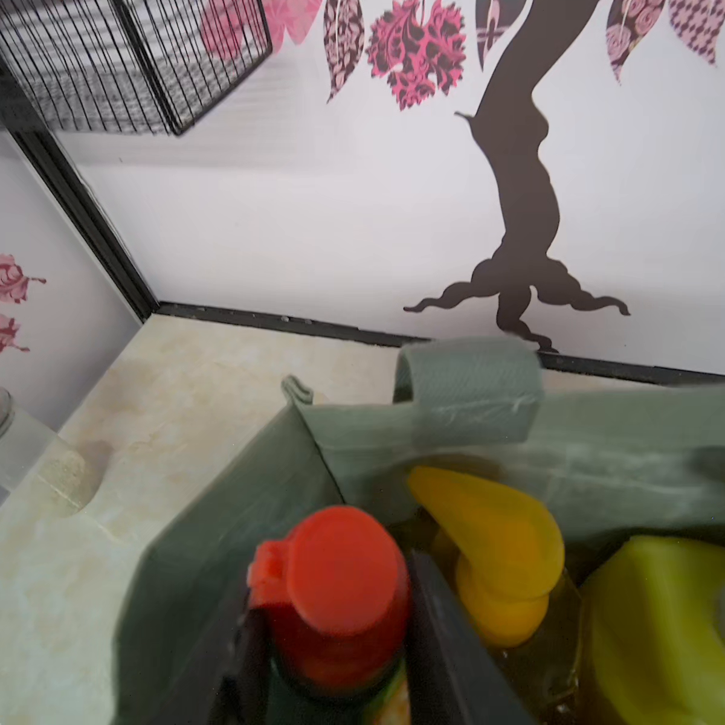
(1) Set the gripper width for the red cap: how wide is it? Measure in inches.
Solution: 1
